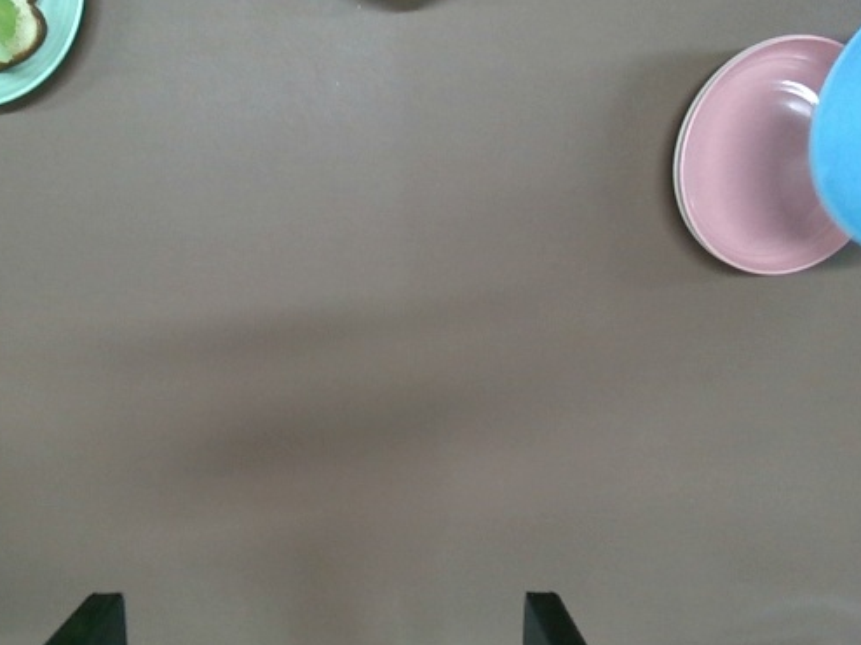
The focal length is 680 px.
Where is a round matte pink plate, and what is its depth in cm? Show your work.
Position in the image: (750, 204)
Opposite edges: (756, 45), (762, 272)
Apparent size = √((762 − 756)² + (272 − 45)²) = 227 px
Physical size ≈ 19.2 cm
Depth = focal length × physical size / apparent size = 680 × 19.2 / 227 = 57.5 cm
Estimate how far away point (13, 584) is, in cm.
65.0
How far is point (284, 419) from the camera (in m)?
0.63
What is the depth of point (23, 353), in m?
0.59
